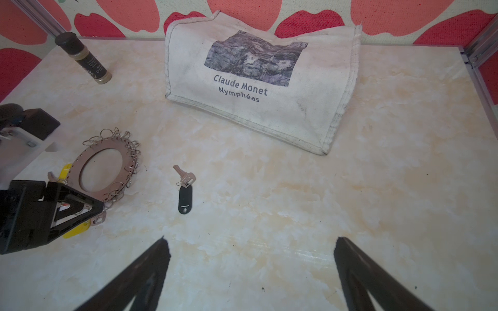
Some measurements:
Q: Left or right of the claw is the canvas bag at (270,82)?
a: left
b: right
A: b
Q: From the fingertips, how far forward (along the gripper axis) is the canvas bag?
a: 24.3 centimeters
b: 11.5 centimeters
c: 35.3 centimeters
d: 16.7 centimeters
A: a
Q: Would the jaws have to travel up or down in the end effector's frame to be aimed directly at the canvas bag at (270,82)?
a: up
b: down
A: a
